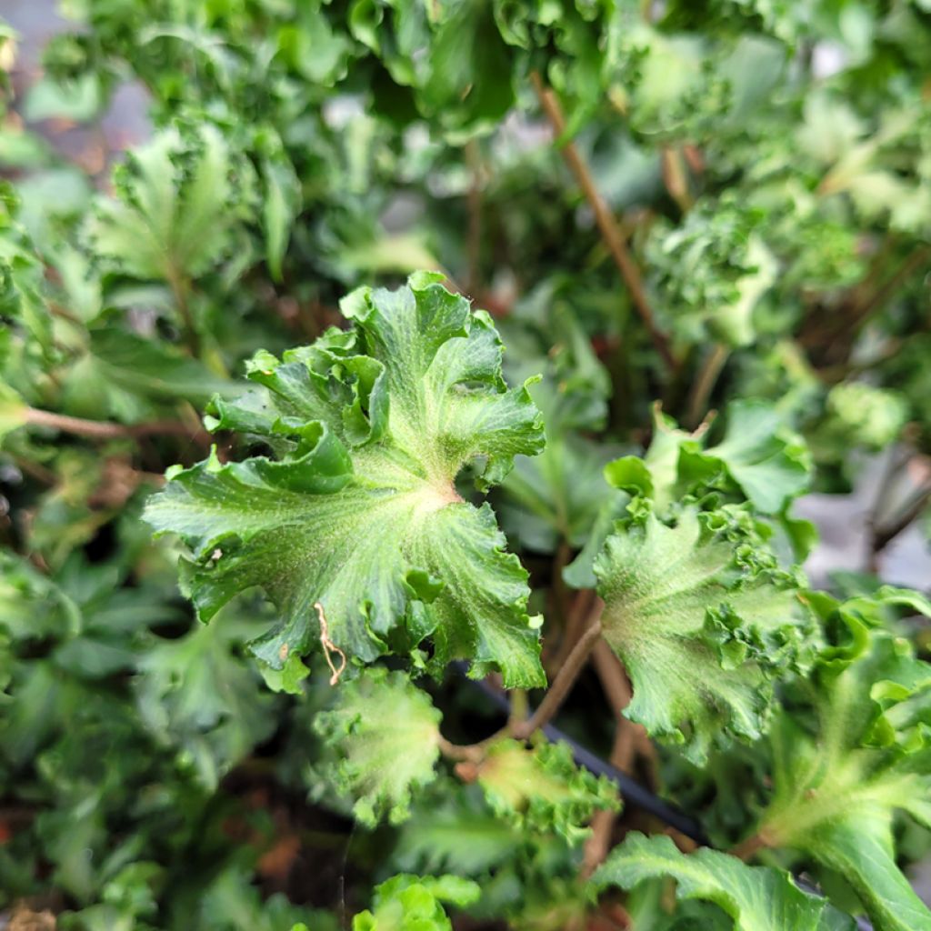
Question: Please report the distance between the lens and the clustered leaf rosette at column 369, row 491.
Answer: around 20.8 cm

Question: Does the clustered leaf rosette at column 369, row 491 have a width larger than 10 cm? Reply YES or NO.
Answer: NO

